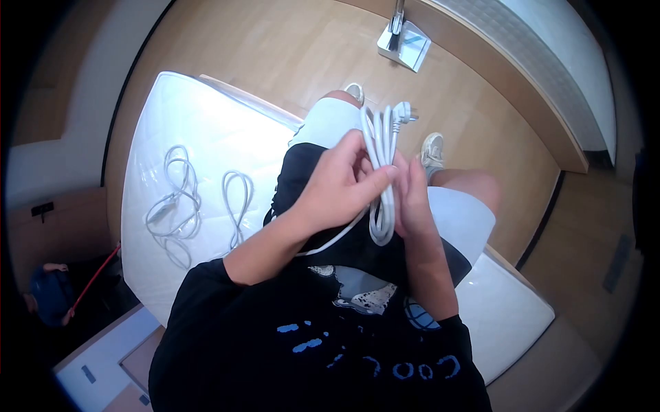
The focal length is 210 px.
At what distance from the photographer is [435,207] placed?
14.82 inches

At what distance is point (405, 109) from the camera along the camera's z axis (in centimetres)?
26.3

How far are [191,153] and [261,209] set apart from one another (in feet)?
0.91

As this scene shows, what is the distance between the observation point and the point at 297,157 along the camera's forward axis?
1.274 ft

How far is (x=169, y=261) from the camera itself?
0.60 metres

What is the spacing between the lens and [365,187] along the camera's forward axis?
21.5 centimetres

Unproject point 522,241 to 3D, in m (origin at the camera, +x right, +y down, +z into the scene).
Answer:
(1.626, 0.333, 1.179)

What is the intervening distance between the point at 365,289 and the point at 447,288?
138mm

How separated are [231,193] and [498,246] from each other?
1.56m

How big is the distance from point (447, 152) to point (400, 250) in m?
0.69

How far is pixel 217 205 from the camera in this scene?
0.52 metres

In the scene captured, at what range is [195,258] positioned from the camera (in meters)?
0.56

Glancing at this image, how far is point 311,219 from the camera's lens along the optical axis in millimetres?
231

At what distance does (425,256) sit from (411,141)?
28.62 inches

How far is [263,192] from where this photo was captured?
51.2 cm

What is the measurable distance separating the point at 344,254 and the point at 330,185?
184 millimetres

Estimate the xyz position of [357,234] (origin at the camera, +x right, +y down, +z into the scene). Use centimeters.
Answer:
(5.0, 5.7, 36.2)

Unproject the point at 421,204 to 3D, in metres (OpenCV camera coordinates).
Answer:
(0.109, 0.002, 0.231)
